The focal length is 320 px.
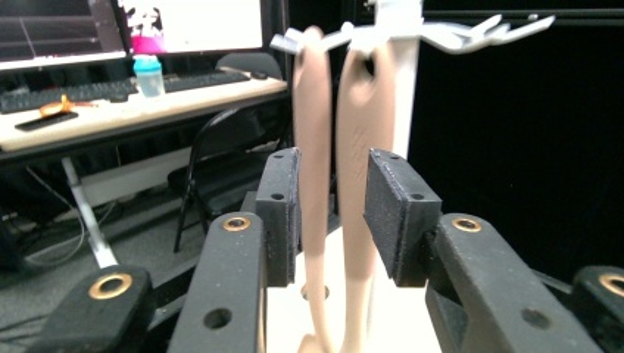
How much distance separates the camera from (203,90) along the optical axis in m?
1.329

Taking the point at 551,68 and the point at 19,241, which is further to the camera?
the point at 19,241

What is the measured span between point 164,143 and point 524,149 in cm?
165.7

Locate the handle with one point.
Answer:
(364, 147)

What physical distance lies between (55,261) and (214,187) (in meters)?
0.923

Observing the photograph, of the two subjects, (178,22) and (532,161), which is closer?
(532,161)

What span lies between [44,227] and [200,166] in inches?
40.32

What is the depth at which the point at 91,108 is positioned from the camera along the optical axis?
3.582 feet

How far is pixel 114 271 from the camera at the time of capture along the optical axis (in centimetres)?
6.1

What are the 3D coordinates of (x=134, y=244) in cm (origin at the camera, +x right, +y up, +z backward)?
(-88.5, -34.1, -158.8)

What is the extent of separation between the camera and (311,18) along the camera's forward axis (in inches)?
50.74

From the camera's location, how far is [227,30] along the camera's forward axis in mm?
1576

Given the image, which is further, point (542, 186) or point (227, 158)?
point (227, 158)

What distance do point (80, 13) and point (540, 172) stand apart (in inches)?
69.12

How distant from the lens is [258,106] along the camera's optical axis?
108.9cm

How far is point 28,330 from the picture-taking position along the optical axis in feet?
3.846

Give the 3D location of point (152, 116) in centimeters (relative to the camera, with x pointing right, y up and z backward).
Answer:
(-51.5, 19.3, -102.7)

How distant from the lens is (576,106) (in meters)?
0.945
